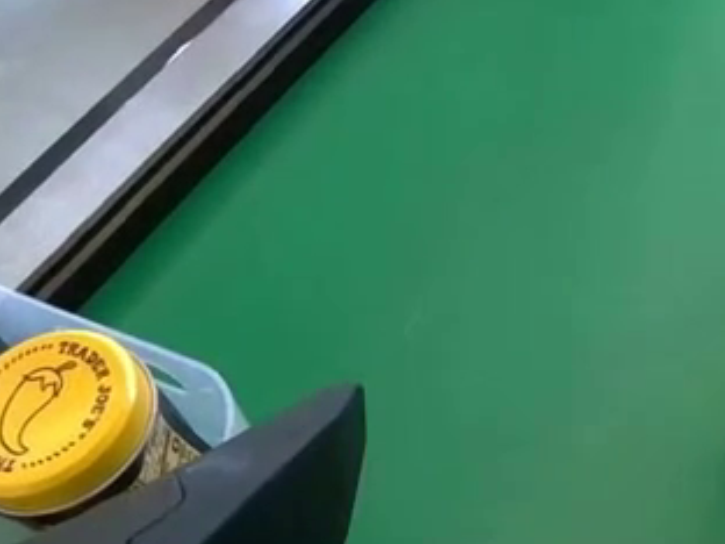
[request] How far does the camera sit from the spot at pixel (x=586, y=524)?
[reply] approx. 263 millimeters
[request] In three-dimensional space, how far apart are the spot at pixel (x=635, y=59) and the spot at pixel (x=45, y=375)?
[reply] approx. 322 millimeters
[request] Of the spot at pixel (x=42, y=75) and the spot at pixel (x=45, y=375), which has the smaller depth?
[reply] the spot at pixel (x=45, y=375)
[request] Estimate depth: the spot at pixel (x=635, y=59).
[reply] approx. 391 millimeters
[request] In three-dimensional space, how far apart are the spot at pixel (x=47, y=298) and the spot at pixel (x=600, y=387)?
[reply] approx. 252 millimeters
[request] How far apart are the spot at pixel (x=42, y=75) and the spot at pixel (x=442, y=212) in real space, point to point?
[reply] approx. 1970 millimeters
